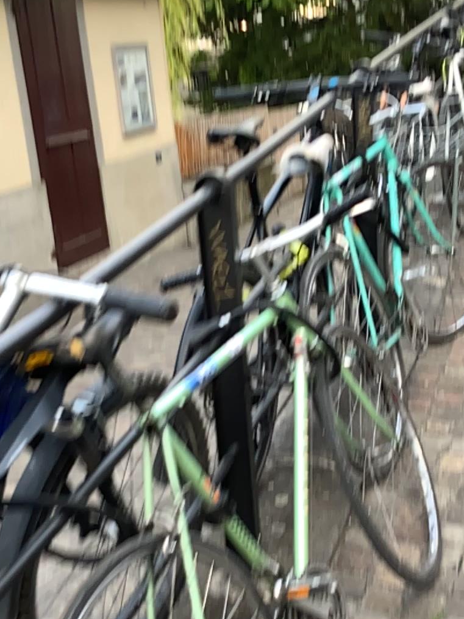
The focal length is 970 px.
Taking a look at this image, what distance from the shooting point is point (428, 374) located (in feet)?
11.3

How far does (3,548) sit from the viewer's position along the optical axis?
154 cm

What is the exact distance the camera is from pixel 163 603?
1936 millimetres

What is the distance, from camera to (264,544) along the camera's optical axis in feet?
7.50

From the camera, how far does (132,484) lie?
184 centimetres

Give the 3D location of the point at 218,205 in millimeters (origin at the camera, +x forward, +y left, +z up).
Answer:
(2103, 28, 221)

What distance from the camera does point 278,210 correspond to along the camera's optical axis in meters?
2.62

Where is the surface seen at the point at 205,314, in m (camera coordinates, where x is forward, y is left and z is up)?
(2.09, 0.06, -0.01)

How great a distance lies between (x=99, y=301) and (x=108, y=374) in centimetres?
17

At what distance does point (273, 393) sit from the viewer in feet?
7.72

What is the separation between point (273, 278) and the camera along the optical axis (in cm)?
233

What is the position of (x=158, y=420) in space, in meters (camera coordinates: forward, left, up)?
(1.69, 0.13, -0.19)

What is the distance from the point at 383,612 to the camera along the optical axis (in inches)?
89.2
